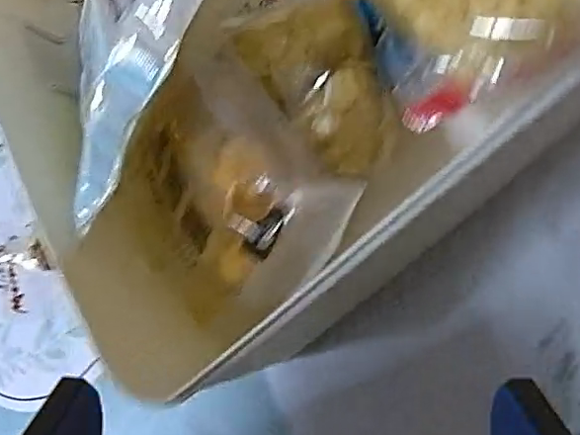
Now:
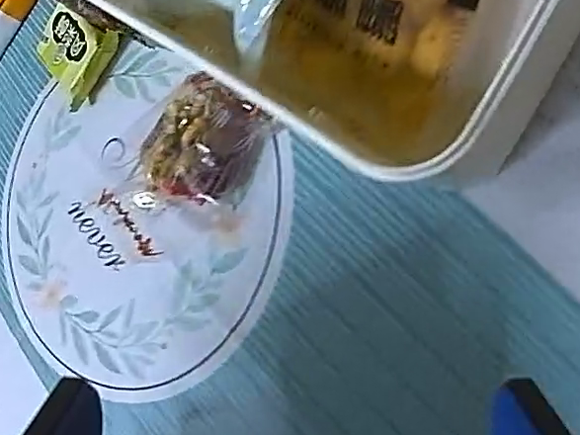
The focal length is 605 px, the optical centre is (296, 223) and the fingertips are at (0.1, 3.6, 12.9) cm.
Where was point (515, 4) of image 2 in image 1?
[305, 266]
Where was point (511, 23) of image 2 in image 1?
[296, 280]
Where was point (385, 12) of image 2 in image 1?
[199, 228]
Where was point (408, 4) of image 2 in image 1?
[215, 231]
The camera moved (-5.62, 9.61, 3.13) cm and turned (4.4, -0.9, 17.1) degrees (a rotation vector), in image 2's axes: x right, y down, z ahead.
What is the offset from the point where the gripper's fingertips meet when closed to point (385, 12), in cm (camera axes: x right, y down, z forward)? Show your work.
Same point in image 1: (199, 228)
Lens distortion: large, but it has little effect on this depth
Corrected for the turn = (199, 228) rotated by (-4.4, 0.9, -17.1) degrees = (221, 301)
Shift in y = 301 - 12 = 289 px
Pixels from centre = 301 - 223 = 78 px
Depth = (focal length * move down - pixels from centre * move ahead) / shift = (605 * 9.61 - 78 * 3.13) / 289 = (5814.05 - 244.14) / 289 = 5569.91 / 289 = 19.3 cm
Right of the camera ≈ 3.0 cm
Down from the camera ≈ -7.1 cm
Offset = (right, down, depth) - fingertips = (3.0, -7.1, 19.3) - (0.1, 3.6, 12.9) = (2.9, -10.7, 6.4) cm
Would the fingertips close on that exact spot? no
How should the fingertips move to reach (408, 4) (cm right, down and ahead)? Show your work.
Same point in image 1: (215, 231)
Lens distortion: large, but it has little effect on this depth
Corrected for the turn = (215, 231) rotated by (-4.4, 0.9, -17.1) degrees = (237, 299)
Shift in y = 299 - 4 = 295 px
Pixels from centre = 299 - 223 = 76 px
Depth = (focal length * move down - pixels from centre * move ahead) / shift = (605 * 9.61 - 76 * 3.13) / 295 = (5814.05 - 237.88) / 295 = 5576.17 / 295 = 18.9 cm
Right of the camera ≈ 3.7 cm
Down from the camera ≈ -7.2 cm
Offset = (right, down, depth) - fingertips = (3.7, -7.2, 18.9) - (0.1, 3.6, 12.9) = (3.6, -10.8, 6.0) cm
Would the fingertips close on that exact spot? no
